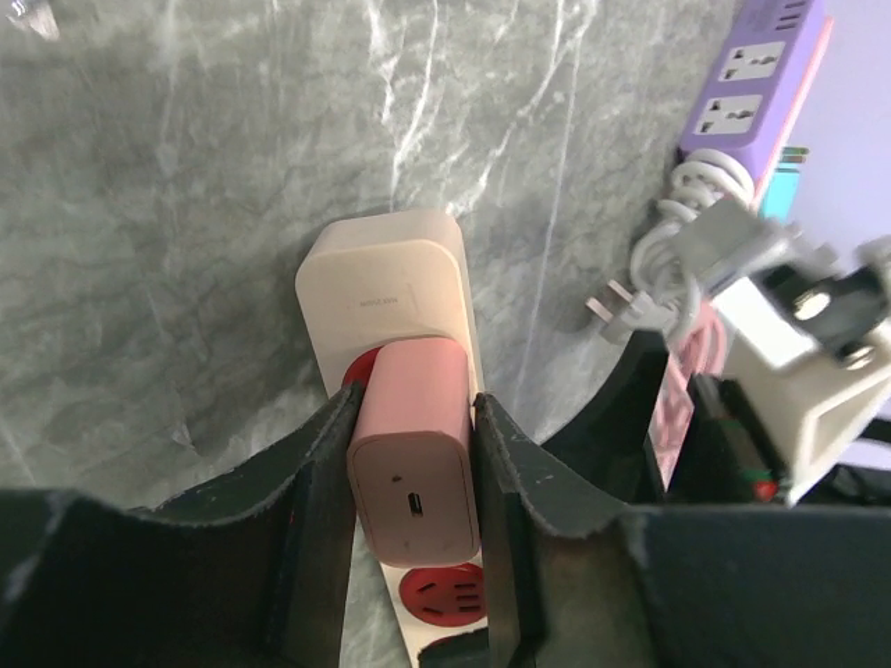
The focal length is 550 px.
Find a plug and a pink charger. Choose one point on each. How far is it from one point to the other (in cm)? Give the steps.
Plug: at (638, 312), depth ≈ 30.5 cm
Pink charger: at (409, 448), depth ≈ 11.6 cm
Difference across the image ≈ 12.2 cm
Depth difference = 30.5 - 11.6 = 18.9 cm
Total distance = sqrt(difference across the image^2 + depth difference^2) = sqrt(12.2^2 + 18.9^2) = 22.5 cm
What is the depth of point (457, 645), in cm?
17.9
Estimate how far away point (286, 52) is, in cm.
15.1
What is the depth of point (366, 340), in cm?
15.6
